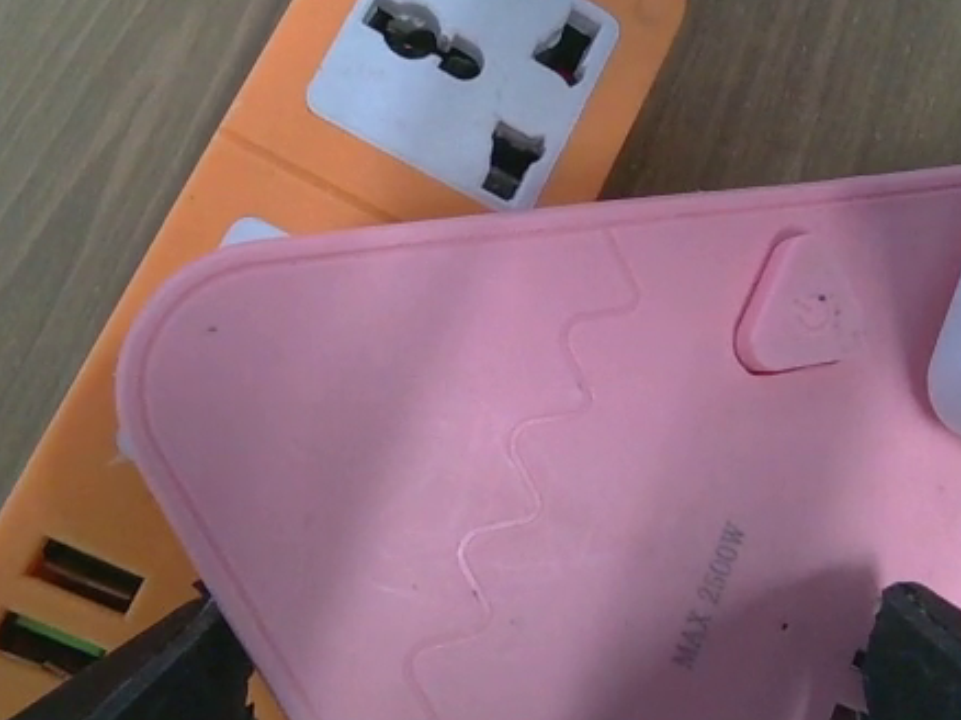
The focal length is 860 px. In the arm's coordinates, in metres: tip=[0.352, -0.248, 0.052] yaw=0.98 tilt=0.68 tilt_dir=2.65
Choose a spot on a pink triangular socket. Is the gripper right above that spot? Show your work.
Pink triangular socket: at (573, 442)
Where the gripper would land: (554, 649)
Offset right in the picture ≈ 0.004 m
Offset up in the picture ≈ 0.022 m
Picture right, in the arm's axes = (cos(yaw), sin(yaw)) = (cos(0.98), sin(0.98)) = (0.557, 0.830)
Picture up, in the arm's axes = (-sin(yaw), cos(yaw)) = (-0.830, 0.557)
Move = offset right × picture right + offset up × picture up = 0.004 × (0.557, 0.830) + 0.022 × (-0.830, 0.557) = (-0.016, 0.016) m
Goal = tip + move = (0.352, -0.248) + (-0.016, 0.016) = (0.336, -0.232) m
Distance to move = √((-0.016)² + 0.016²) = 0.023 m
Lined up (within 0.02 m)? 0.023 ≥ 0.02, so no
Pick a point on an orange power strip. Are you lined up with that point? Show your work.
Orange power strip: at (290, 135)
Where the gripper would land: (554, 649)
Offset right in the picture ≈ -0.033 m
Offset up in the picture ≈ 0.063 m
Picture right, in the arm's axes = (cos(yaw), sin(yaw)) = (cos(0.98), sin(0.98)) = (0.557, 0.830)
Picture up, in the arm's axes = (-sin(yaw), cos(yaw)) = (-0.830, 0.557)
Move = offset right × picture right + offset up × picture up = -0.033 × (0.557, 0.830) + 0.063 × (-0.830, 0.557) = (-0.071, 0.008) m
Goal = tip + move = (0.352, -0.248) + (-0.071, 0.008) = (0.281, -0.240) m
Distance to move = √((-0.071)² + 0.008²) = 0.071 m
Lined up (within 0.02 m)? 0.071 ≥ 0.02, so no
